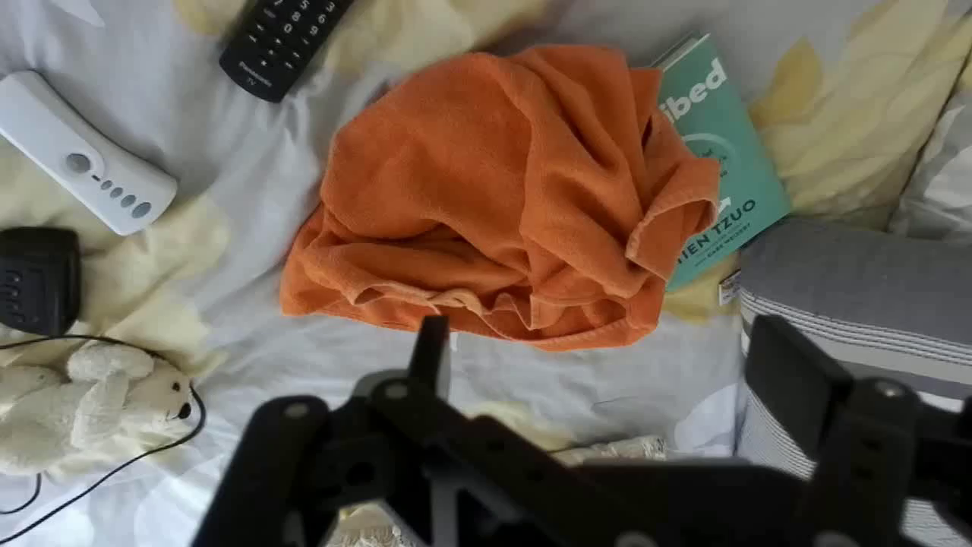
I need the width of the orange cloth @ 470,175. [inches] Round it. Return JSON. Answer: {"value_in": 12}
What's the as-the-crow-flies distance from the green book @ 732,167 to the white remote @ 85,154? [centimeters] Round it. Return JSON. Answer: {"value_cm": 56}
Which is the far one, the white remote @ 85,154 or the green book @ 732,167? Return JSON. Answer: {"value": "green book"}
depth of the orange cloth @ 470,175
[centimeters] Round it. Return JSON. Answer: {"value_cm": 44}
